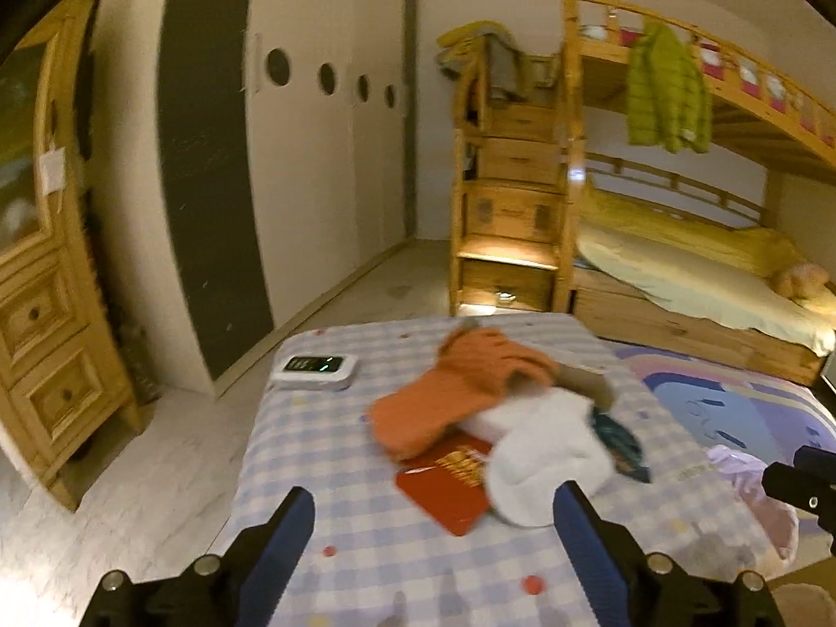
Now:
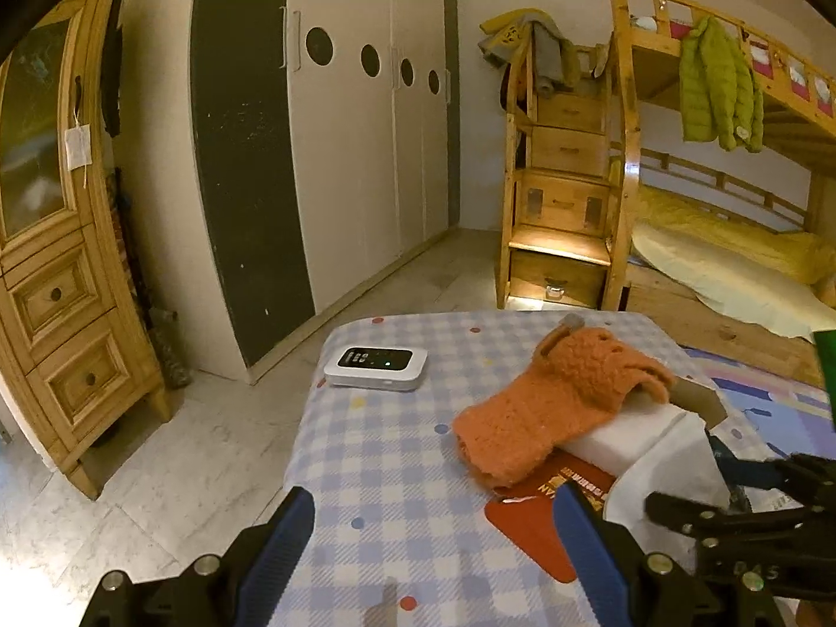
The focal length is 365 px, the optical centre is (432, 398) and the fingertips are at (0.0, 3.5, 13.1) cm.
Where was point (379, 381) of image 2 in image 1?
[316, 383]
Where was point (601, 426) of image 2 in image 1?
[489, 407]
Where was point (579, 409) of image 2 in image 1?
[470, 394]
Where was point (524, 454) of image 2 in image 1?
[420, 431]
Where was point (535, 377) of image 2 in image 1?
[439, 371]
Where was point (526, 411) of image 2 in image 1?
[427, 398]
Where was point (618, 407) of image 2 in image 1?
[501, 391]
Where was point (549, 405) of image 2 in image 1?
[446, 393]
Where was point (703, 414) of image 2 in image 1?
[594, 396]
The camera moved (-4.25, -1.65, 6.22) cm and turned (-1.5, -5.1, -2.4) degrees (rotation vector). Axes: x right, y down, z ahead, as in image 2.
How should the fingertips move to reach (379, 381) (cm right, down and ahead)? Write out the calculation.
Match in image 1: (316, 383)
Lens distortion: too large to triangulate
Estimated depth ≈ 33.5 cm
Right of the camera = (x − centre x) × depth / focal length = (379 − 432) × 33.5 / 365 = -4.9 cm
Down from the camera = (y − centre y) × depth / focal length = (381 − 398) × 33.5 / 365 = -1.6 cm
Offset = (right, down, depth) − fingertips = (-4.9, -1.6, 33.5) − (0.0, 3.5, 13.1) = (-4.9, -5.1, 20.4) cm
Between the fingers? no
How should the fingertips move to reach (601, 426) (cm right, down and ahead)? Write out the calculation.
Match in image 1: (489, 407)
Lens distortion: too large to triangulate
Estimated depth ≈ 23.2 cm
Right of the camera ≈ 11.6 cm
Down from the camera ≈ 1.9 cm
Offset = (right, down, depth) − fingertips = (11.6, 1.9, 23.2) − (0.0, 3.5, 13.1) = (11.6, -1.6, 10.1) cm
Between the fingers? no
